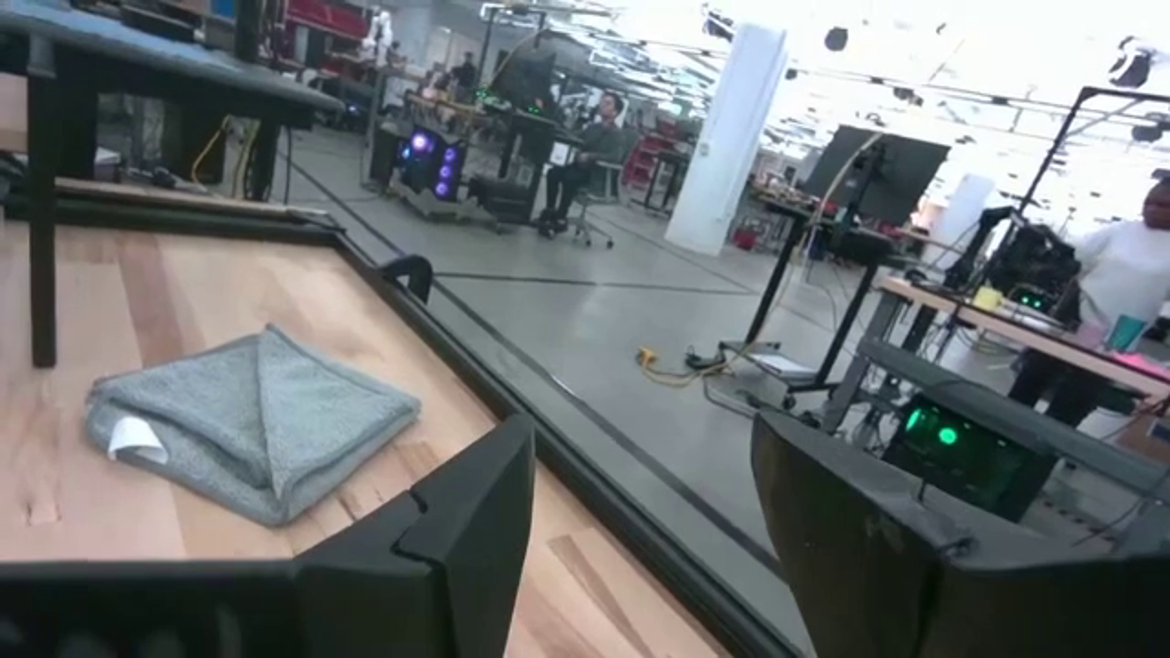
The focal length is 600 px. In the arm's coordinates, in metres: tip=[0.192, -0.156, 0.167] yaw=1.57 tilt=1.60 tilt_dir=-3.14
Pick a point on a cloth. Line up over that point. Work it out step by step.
Cloth: pixel (269, 419)
Going straight down, the gripper lands: below the image
Error right in the image: about -0.153 m
Error up in the image: about 0.228 m
Image right, in the arm's axes = (cos(yaw), sin(yaw)) = (cos(1.57), sin(1.57)) = (0.001, 1.000)
Image up, in the arm's axes = (-sin(yaw), cos(yaw)) = (-1.000, 0.001)
Move = error right * image right + error up * image up = -0.153 * (0.001, 1.000) + 0.228 * (-1.000, 0.001) = (-0.228, -0.153) m
Goal = tip + move = (0.192, -0.156) + (-0.228, -0.153) = (-0.036, -0.309) m
Length of the move = sqrt((-0.228)^2 + (-0.153)^2) = 0.275 m
Lined up to begin with (within 0.02 m)? 0.275 >= 0.02, so no
